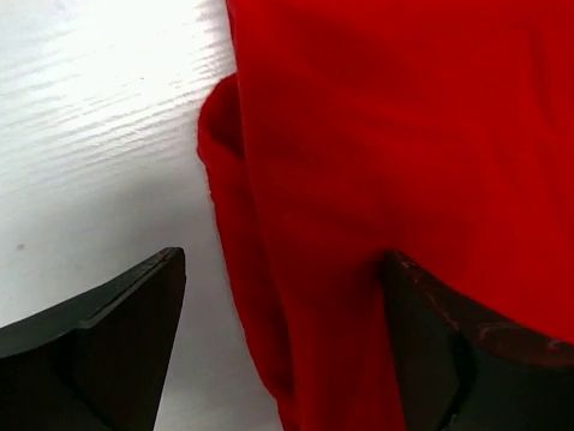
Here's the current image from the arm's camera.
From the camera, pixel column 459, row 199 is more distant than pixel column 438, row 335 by 2.5 in.
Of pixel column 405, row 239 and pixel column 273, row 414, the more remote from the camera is pixel column 273, row 414.
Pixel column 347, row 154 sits 5.3 in from the camera.
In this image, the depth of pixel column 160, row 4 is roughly 6.0 in.
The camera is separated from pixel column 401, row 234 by 5.7 in.
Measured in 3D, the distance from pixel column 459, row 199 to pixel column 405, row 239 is 0.9 in.
